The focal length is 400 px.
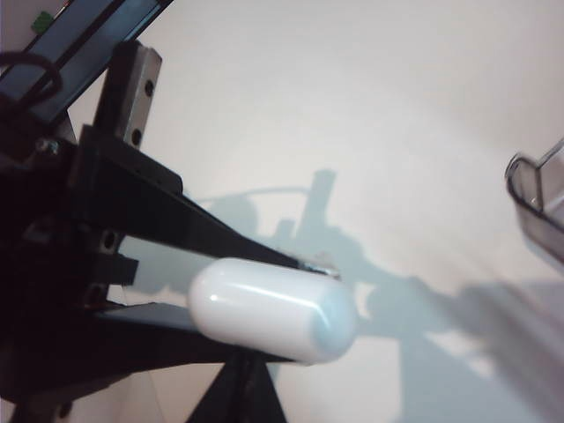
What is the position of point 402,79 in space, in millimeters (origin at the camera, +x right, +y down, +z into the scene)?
(97, -109, 337)

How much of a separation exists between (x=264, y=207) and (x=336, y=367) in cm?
14.7

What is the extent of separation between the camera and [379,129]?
325mm

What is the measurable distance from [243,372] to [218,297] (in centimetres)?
1.9

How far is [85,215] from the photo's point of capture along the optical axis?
12.3cm

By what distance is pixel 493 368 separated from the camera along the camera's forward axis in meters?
0.216

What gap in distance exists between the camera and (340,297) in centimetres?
9.8

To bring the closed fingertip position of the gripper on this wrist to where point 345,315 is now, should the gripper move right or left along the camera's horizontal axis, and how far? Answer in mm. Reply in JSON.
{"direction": "right", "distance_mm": 23}

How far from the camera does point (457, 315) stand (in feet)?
0.773

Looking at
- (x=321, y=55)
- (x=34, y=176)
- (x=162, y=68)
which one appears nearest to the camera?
(x=34, y=176)

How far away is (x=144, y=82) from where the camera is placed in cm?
15.6

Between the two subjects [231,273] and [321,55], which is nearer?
[231,273]

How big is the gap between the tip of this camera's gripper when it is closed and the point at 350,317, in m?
0.027

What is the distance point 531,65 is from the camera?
0.283m

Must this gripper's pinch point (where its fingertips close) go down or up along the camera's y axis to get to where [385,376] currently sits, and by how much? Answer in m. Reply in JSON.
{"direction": "down", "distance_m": 0.062}

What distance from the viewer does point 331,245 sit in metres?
0.300

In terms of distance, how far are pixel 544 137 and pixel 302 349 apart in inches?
9.49

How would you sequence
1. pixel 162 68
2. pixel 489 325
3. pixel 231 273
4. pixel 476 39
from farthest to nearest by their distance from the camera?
1. pixel 162 68
2. pixel 476 39
3. pixel 489 325
4. pixel 231 273

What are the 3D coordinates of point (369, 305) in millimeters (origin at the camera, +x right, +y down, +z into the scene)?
(54, 63, 265)

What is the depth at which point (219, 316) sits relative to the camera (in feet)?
0.321

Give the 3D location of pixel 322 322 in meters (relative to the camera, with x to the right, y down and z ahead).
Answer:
(0.008, 0.026, 0.094)

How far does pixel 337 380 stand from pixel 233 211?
175 mm

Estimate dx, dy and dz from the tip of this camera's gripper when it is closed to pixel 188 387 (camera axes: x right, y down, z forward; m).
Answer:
(-0.067, 0.098, 0.212)

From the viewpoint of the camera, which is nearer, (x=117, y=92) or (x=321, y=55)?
(x=117, y=92)

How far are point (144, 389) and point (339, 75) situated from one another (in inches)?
12.72

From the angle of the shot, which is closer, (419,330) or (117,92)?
(117,92)

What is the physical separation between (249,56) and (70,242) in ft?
1.271
